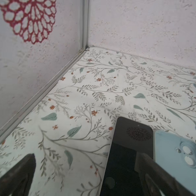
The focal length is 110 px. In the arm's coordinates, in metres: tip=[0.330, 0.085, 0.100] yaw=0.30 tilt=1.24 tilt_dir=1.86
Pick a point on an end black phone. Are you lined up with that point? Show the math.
End black phone: pixel (122, 161)
Where the gripper would land if lowered vertically: (86, 180)
Offset right in the picture ≈ 0.056 m
Offset up in the picture ≈ 0.023 m
Picture right, in the arm's axes = (cos(yaw), sin(yaw)) = (cos(0.30), sin(0.30)) = (0.955, 0.296)
Picture up, in the arm's axes = (-sin(yaw), cos(yaw)) = (-0.296, 0.955)
Move = offset right × picture right + offset up × picture up = 0.056 × (0.955, 0.296) + 0.023 × (-0.296, 0.955) = (0.047, 0.039) m
Goal = tip + move = (0.330, 0.085) + (0.047, 0.039) = (0.377, 0.124) m
Length of the move = √(0.047² + 0.039²) = 0.061 m
Lined up (within 0.02 m)? 0.061 ≥ 0.02, so no
